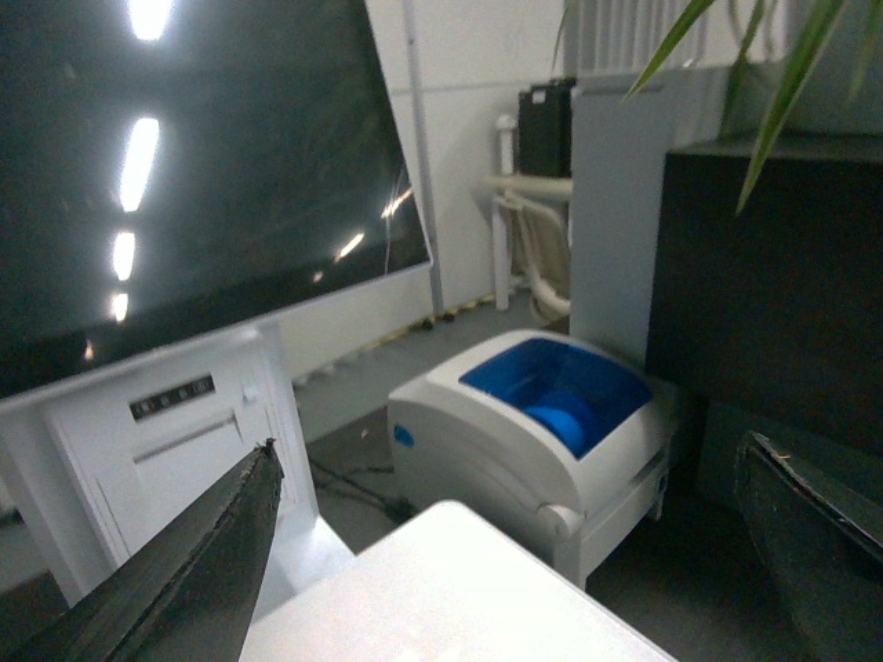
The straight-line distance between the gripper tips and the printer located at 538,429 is 0.354 meters.
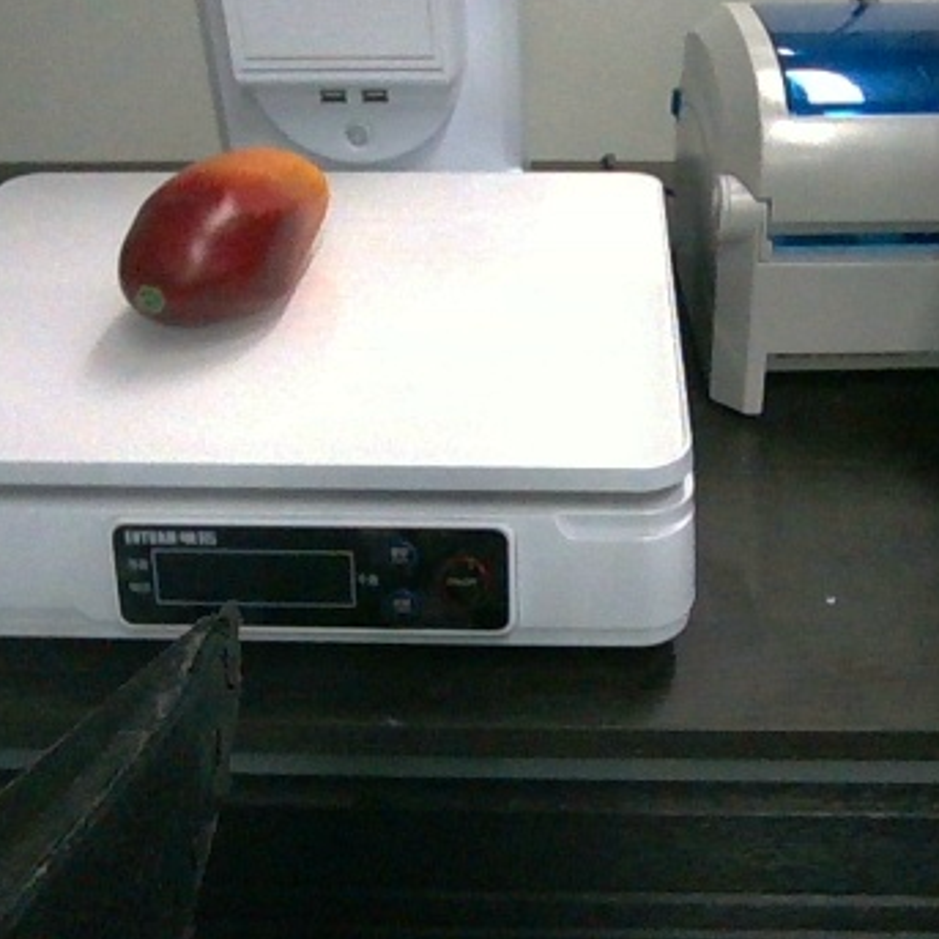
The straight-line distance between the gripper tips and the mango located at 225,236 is 0.344 meters.
